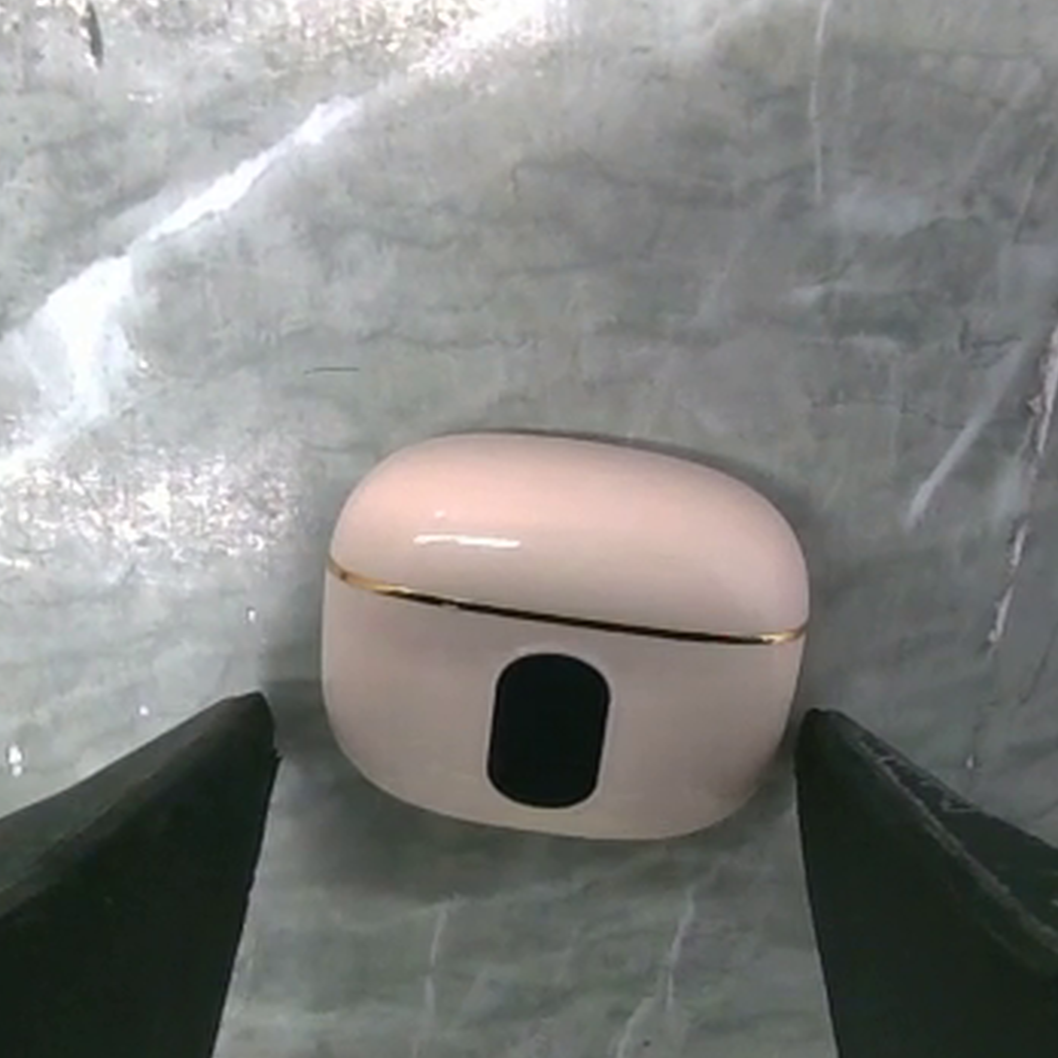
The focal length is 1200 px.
* **the cream-beige charging case at column 567, row 621 measured width (cm):** 5.1
* **distance camera to the lid at column 506, row 521 (cm):** 12.2
* **the cream-beige charging case at column 567, row 621 distance from viewpoint (cm):** 12.3
